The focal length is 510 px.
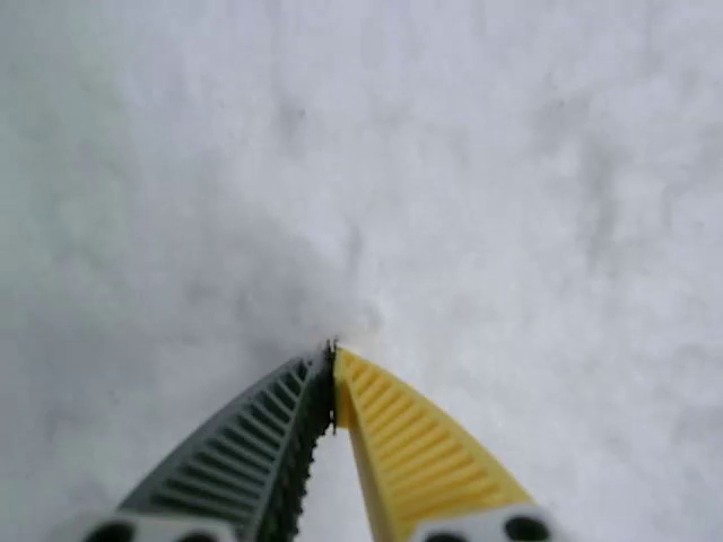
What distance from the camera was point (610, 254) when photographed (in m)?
0.12

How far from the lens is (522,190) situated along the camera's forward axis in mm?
120

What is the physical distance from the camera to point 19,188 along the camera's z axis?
0.13m

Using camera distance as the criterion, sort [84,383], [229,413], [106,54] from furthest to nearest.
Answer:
[84,383] > [106,54] > [229,413]

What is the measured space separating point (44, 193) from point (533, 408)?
0.14 m

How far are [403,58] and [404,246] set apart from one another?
0.04 metres

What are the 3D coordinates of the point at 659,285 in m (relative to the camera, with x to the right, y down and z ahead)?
(0.071, 0.003, 0.122)

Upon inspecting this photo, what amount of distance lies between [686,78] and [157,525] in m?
0.13

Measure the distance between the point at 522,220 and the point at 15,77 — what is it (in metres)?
0.13

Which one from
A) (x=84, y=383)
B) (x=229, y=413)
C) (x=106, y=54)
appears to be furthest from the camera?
(x=84, y=383)

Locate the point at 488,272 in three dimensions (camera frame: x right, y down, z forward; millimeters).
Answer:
(31, 0, 125)

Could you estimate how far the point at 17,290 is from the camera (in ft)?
0.45

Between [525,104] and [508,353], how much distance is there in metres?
0.06

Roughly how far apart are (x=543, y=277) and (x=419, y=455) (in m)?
0.06

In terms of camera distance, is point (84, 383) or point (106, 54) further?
point (84, 383)

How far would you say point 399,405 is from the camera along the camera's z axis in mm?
106

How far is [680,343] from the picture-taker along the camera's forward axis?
0.410ft

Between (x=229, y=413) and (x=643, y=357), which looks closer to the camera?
(x=229, y=413)

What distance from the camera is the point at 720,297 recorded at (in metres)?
0.12

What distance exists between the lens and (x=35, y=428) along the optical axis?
5.76 inches

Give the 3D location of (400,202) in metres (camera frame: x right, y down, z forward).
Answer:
(0.009, -0.017, 0.123)

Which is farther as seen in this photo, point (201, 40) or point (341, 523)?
point (341, 523)

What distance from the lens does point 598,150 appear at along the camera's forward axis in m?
0.12
